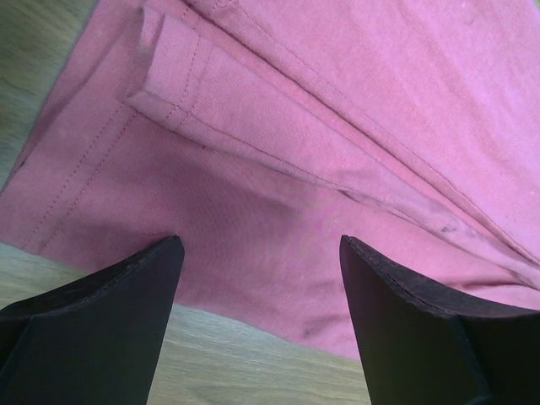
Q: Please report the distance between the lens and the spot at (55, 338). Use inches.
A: 2.5 inches
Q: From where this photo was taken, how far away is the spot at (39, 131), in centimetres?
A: 12.0 centimetres
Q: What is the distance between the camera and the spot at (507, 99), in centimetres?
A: 20.9 centimetres
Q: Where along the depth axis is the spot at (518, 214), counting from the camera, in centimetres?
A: 24.1 centimetres
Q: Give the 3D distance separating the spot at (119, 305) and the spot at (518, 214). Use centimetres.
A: 27.0 centimetres
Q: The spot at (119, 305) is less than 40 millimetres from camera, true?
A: nope
